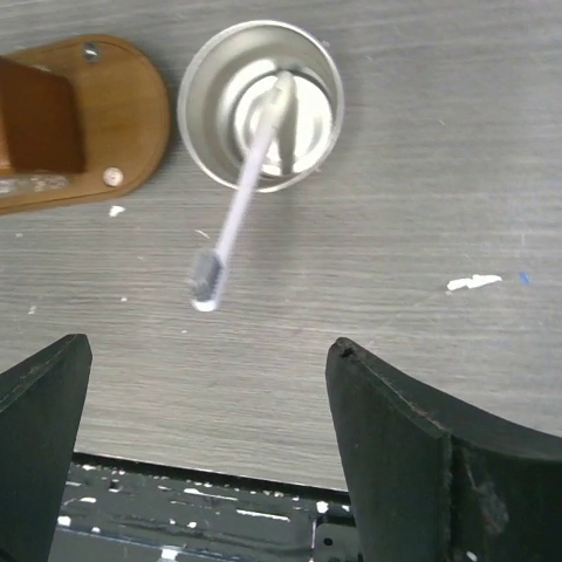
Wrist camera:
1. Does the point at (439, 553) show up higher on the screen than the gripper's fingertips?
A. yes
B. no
B
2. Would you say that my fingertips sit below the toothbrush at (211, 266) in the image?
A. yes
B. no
A
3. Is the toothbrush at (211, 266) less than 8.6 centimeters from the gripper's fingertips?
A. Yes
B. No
A
